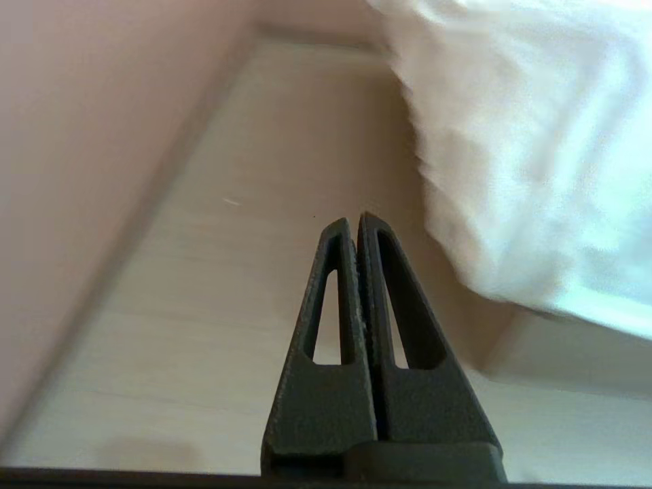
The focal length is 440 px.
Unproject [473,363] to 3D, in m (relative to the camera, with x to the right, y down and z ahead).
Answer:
(0.325, 0.262, 0.971)

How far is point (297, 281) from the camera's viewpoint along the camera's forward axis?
1.10 meters

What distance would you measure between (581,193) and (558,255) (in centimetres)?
8.0

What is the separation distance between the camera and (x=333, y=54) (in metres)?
2.32

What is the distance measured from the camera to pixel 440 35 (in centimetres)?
79.7

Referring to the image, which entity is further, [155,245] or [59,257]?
[155,245]

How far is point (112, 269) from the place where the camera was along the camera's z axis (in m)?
1.01

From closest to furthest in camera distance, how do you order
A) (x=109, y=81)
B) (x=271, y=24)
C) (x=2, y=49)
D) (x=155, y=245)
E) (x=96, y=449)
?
(x=2, y=49) → (x=96, y=449) → (x=109, y=81) → (x=155, y=245) → (x=271, y=24)

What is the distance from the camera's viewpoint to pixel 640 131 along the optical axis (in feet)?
1.70

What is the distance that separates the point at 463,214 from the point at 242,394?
551 mm

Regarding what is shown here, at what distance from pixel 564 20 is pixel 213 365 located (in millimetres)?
836

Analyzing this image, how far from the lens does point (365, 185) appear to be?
1450mm

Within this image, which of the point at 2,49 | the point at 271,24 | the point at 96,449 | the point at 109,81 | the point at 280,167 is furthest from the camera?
the point at 271,24

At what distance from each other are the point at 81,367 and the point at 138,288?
0.731 ft

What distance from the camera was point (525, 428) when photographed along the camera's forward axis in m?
0.88

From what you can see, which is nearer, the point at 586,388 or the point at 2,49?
the point at 2,49

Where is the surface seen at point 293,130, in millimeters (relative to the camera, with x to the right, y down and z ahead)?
(-120, -424, 1659)

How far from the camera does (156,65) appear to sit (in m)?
1.13

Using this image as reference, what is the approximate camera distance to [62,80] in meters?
0.74

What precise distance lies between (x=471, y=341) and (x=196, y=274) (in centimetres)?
67.0

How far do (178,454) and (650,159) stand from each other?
2.697 ft

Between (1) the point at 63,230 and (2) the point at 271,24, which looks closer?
(1) the point at 63,230

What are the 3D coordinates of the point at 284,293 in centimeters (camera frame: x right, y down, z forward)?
(-9.8, 12.0, 106.7)
